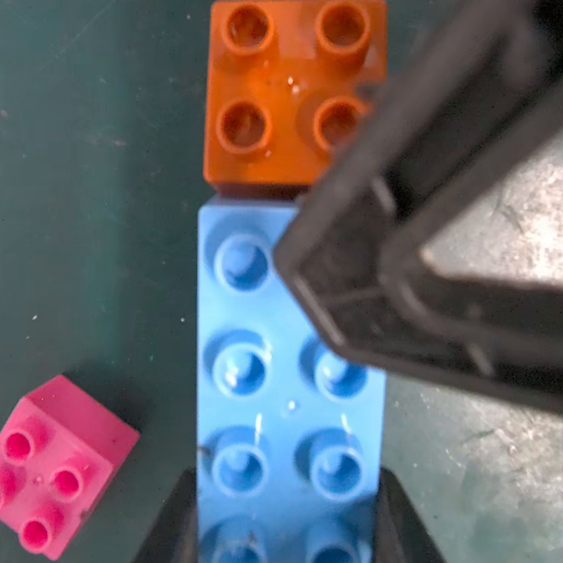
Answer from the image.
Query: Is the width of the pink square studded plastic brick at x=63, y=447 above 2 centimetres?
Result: Yes
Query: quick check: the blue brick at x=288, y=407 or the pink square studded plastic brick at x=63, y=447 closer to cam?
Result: Looks like the blue brick.
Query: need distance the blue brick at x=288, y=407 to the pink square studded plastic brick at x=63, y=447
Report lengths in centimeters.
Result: About 7.7 centimetres apart.
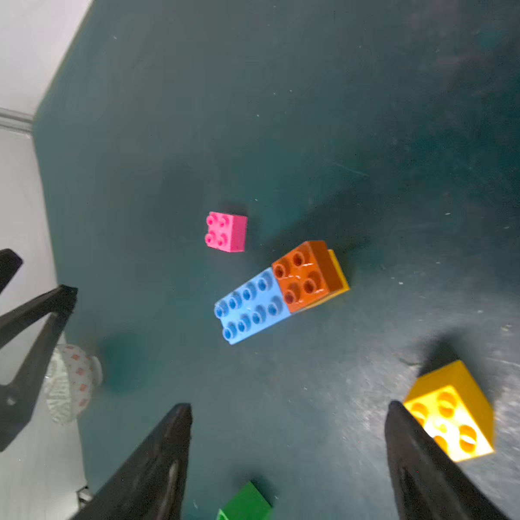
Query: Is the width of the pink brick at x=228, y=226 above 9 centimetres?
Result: No
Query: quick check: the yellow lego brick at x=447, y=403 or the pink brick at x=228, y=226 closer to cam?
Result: Looks like the yellow lego brick.
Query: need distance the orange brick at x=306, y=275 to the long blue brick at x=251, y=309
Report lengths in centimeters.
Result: About 5.0 centimetres apart.
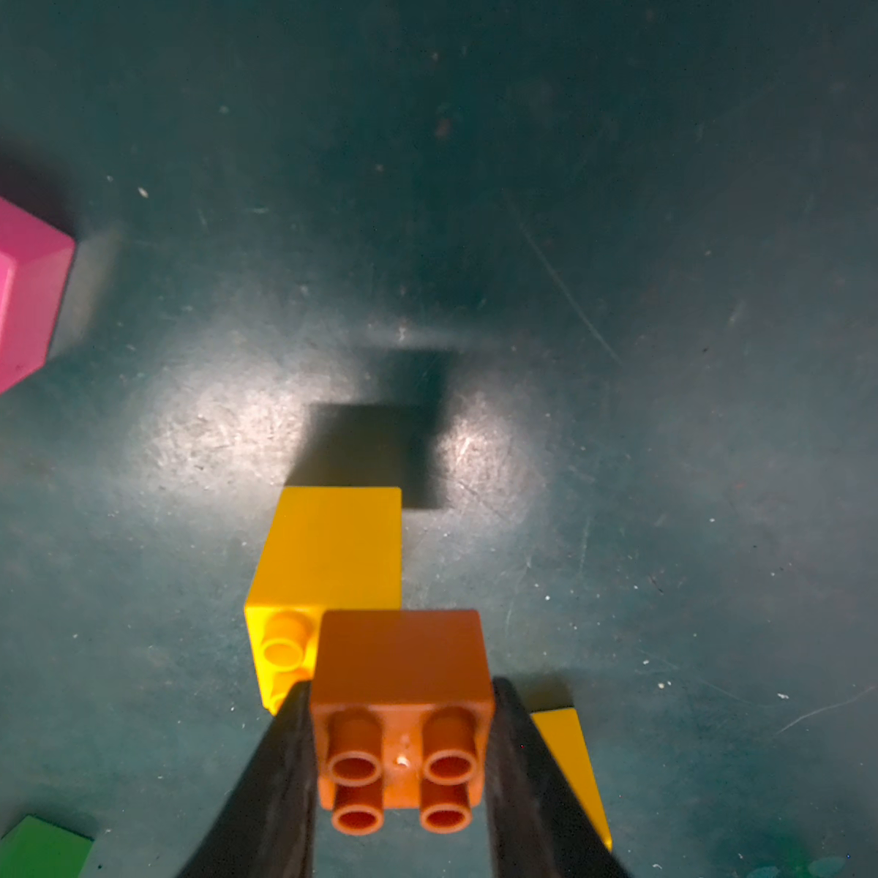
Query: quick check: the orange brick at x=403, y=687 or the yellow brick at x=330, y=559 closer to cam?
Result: Looks like the orange brick.
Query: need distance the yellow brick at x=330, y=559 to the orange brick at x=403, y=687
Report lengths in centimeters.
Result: About 3.3 centimetres apart.
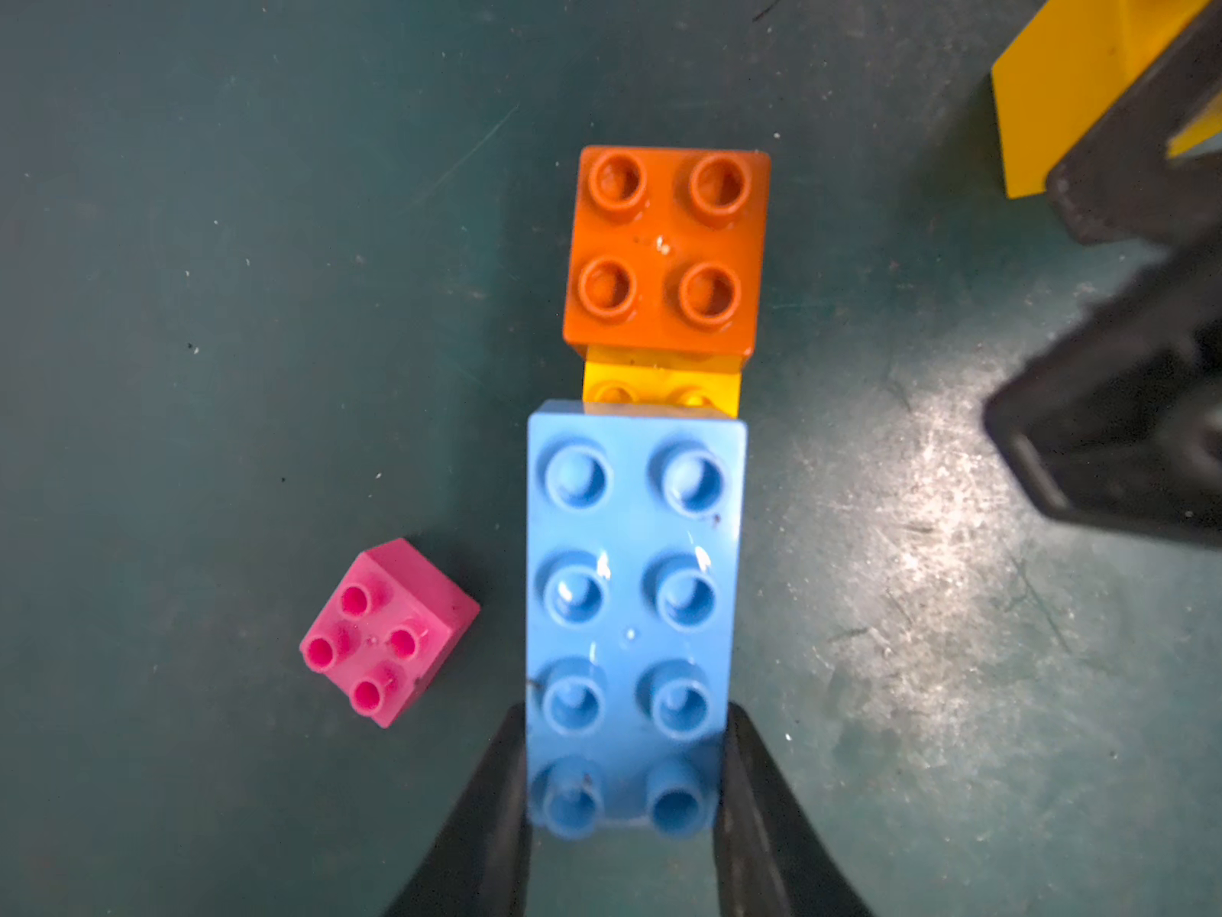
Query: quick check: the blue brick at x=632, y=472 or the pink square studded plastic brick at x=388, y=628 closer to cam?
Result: Looks like the blue brick.
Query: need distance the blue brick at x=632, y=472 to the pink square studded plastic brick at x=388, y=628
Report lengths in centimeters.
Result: About 8.9 centimetres apart.
